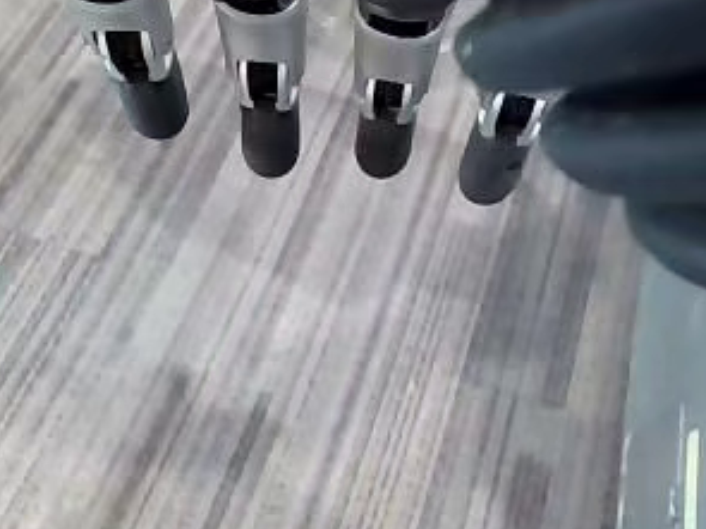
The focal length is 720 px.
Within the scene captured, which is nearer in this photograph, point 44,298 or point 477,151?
point 477,151

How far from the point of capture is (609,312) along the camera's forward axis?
61.8cm

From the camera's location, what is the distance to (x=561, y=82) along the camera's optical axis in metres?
0.06

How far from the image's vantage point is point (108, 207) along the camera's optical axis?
678mm

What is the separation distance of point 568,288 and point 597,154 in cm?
59.7

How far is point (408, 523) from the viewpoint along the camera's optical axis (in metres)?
0.55

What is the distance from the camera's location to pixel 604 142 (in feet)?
0.19

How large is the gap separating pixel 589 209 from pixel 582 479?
0.25 meters

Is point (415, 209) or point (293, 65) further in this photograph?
point (415, 209)

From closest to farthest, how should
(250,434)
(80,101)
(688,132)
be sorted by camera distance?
(688,132)
(250,434)
(80,101)

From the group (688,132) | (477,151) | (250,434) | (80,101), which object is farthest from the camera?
(80,101)

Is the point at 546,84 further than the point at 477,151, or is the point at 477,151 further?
the point at 477,151

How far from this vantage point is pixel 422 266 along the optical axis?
64.5 cm

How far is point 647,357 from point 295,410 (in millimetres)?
287

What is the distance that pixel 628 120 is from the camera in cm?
5.7

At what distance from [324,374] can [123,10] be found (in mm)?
490

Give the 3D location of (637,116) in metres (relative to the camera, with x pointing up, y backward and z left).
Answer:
(0.012, -0.057, -0.023)

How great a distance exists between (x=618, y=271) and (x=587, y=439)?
0.522 feet

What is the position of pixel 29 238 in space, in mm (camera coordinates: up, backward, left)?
(22, -663, 280)

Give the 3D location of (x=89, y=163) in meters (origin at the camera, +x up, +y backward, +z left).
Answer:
(0.093, -0.700, 0.243)

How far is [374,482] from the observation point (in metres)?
0.56

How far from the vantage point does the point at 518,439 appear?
572 mm

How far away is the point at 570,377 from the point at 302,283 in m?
0.24
